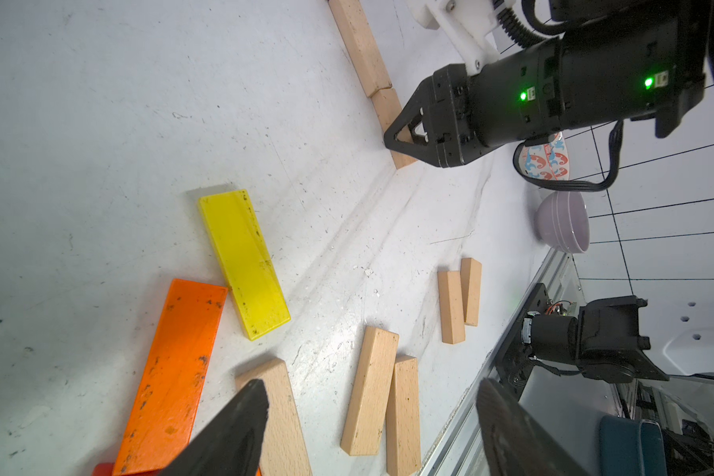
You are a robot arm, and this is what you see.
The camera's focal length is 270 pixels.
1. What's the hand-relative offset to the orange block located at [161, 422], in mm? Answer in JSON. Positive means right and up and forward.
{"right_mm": -106, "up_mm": -53, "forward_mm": 21}
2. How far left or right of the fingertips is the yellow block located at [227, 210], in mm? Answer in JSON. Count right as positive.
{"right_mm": -87}
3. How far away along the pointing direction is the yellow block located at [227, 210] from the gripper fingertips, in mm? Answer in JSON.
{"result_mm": 96}
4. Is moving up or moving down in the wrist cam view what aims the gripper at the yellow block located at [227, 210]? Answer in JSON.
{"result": "up"}
